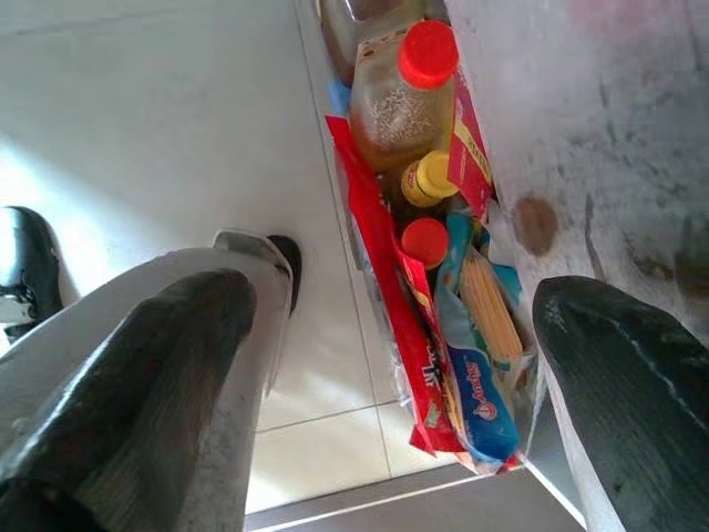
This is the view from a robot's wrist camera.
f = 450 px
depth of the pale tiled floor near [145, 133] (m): 0.606
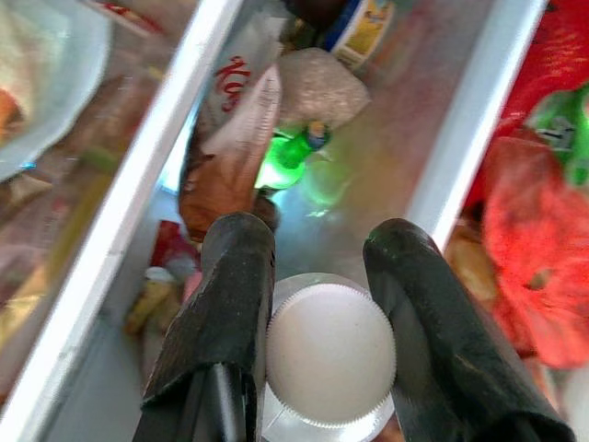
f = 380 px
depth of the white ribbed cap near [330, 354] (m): 0.072
